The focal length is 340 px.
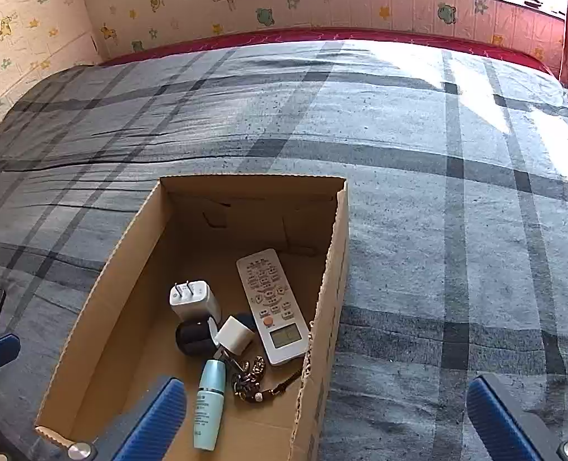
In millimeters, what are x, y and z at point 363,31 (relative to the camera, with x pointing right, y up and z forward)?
(263, 744, 1091)

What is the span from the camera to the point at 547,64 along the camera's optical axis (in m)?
0.920

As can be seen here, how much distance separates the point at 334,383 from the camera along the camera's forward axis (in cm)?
29.6

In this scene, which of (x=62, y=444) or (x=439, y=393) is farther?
(x=439, y=393)

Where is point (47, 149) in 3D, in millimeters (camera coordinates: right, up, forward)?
(-700, 261, 819)

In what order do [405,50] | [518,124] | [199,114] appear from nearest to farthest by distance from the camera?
1. [518,124]
2. [199,114]
3. [405,50]

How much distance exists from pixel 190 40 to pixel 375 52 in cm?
97.2

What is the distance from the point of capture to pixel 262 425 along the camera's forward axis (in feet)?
0.914

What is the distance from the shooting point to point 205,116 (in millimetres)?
711

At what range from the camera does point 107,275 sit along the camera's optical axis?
0.298m

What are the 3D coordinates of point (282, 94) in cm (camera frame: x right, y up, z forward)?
(-1.1, 29.9, 71.1)

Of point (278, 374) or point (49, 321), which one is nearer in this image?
point (278, 374)

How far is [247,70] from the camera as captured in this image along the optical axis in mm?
830

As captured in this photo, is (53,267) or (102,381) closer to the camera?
(102,381)

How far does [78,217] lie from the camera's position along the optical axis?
55.6 cm

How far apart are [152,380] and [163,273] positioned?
0.126 m

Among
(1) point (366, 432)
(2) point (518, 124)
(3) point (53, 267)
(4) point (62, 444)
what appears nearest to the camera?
(4) point (62, 444)

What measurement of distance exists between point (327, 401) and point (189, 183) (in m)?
0.269

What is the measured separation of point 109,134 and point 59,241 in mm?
348

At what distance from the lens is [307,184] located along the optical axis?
1.100 feet

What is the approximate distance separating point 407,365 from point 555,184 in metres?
0.412

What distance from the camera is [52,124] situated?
923 millimetres

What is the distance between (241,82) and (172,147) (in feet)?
0.875
